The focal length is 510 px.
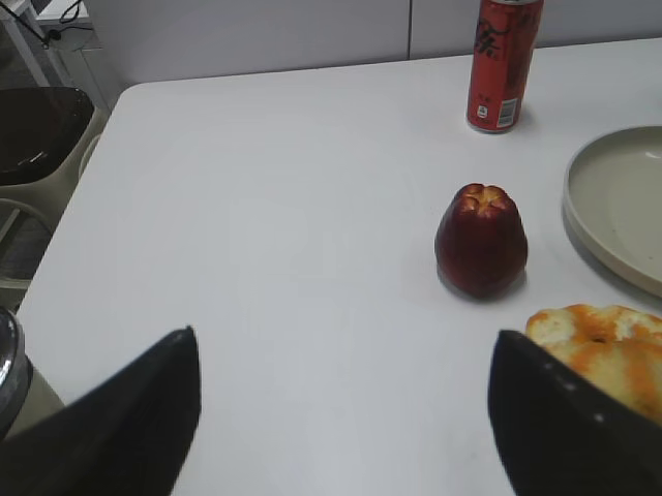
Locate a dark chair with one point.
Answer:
(36, 128)

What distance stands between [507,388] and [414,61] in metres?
0.610

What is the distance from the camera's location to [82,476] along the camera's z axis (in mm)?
70

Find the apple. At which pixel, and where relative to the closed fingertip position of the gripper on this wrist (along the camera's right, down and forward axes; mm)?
[481,241], offset (107, -24, 251)

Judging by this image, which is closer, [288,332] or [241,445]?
[241,445]

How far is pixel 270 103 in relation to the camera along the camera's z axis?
0.624 m

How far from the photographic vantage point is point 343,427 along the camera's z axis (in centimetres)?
34.4

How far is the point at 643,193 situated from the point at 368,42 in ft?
1.213

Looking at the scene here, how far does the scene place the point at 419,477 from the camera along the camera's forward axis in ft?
1.043

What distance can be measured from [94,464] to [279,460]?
0.933ft

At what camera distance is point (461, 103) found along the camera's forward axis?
0.588 metres

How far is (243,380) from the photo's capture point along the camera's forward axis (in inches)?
14.78

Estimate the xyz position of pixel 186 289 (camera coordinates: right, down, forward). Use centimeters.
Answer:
(-12.5, 5.1, 44.0)

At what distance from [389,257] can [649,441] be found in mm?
370

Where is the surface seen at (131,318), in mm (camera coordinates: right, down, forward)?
(-165, 73, 425)

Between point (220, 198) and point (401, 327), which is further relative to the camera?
point (220, 198)

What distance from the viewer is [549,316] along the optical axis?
349 millimetres

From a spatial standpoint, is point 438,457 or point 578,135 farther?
point 578,135

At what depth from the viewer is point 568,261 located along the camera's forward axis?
0.423 metres
